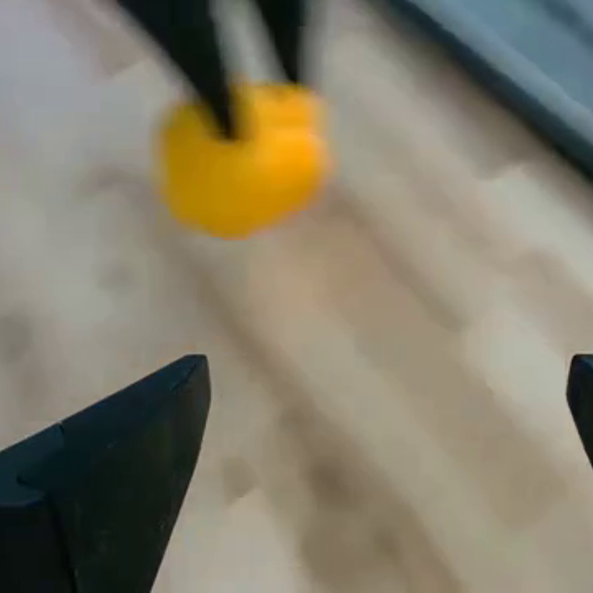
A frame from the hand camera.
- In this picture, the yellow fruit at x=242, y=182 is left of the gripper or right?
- Left
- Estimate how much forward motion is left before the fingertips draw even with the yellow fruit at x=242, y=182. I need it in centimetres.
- ~15.0 centimetres
